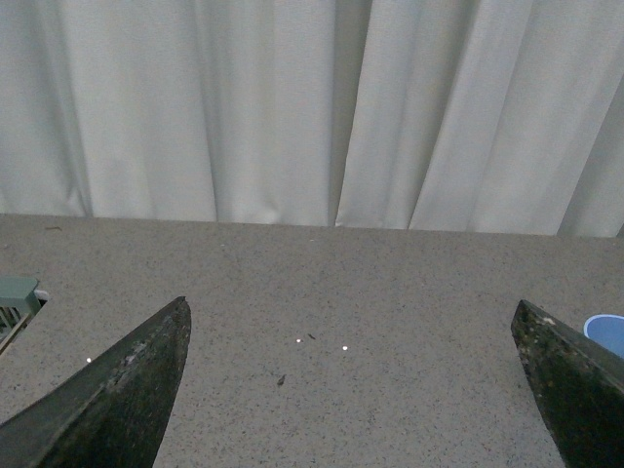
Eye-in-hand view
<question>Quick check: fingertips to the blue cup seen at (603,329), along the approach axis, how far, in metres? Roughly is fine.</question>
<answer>The along-axis distance from the fingertips to the blue cup seen at (603,329) works out to 0.20 metres.</answer>
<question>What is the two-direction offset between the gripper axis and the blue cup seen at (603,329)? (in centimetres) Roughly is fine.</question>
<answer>The sideways and vertical offset from the gripper's axis to the blue cup seen at (603,329) is 27 centimetres right and 19 centimetres down.</answer>
